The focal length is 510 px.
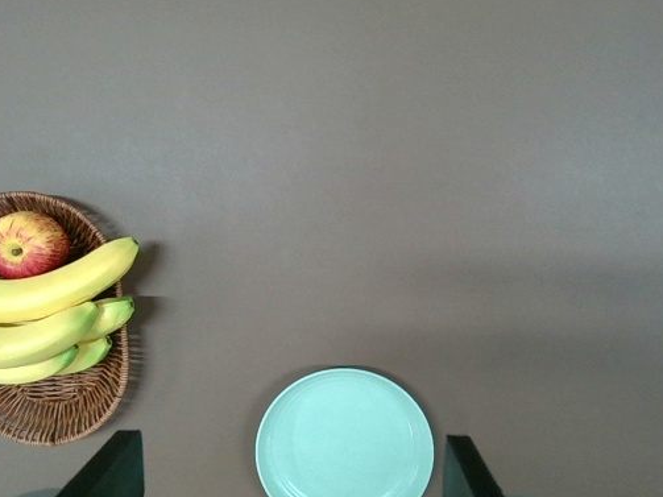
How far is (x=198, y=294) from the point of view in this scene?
1.877 feet

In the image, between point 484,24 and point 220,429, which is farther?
point 220,429

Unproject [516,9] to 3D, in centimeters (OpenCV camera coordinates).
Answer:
(19.4, -25.0, 54.5)

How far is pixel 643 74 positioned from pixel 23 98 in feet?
2.193

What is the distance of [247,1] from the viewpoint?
548 mm

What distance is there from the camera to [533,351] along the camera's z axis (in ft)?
1.876

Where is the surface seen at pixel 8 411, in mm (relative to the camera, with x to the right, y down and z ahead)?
(-368, 186, 566)

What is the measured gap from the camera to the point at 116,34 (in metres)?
0.552

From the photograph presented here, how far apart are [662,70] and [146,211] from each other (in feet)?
1.885

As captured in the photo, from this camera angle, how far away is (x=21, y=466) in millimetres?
591

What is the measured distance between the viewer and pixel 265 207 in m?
0.564

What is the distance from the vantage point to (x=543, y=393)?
1.886ft

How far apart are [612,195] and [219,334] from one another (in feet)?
1.508

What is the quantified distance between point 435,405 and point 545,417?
0.415 ft

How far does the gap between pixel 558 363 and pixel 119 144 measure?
1.792 feet

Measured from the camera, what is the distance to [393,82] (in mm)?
552

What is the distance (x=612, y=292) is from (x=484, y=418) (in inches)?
7.91

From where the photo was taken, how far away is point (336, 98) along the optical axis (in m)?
0.554

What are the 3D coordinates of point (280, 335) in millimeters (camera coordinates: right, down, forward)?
(-58, 99, 574)
